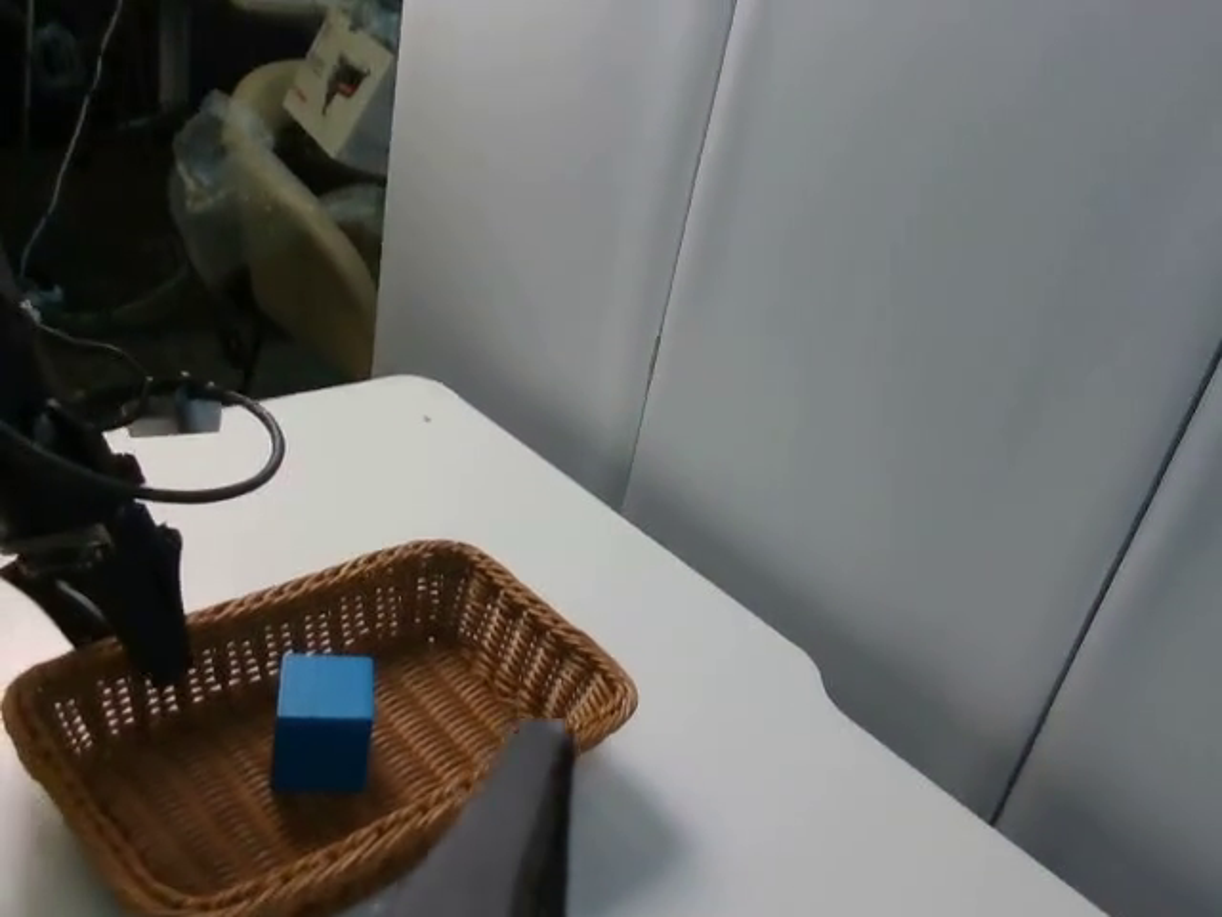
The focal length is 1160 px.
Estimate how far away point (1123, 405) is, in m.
0.696
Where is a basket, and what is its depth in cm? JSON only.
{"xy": [575, 673], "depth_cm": 70.6}
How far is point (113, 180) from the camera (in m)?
3.221
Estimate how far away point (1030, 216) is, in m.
0.715
